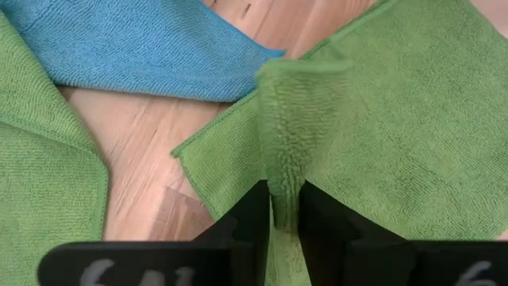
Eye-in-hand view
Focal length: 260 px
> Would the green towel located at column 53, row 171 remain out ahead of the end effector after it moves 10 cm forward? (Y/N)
N
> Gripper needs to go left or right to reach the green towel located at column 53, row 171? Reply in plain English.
Compared with the jaws, the green towel located at column 53, row 171 is off to the left.
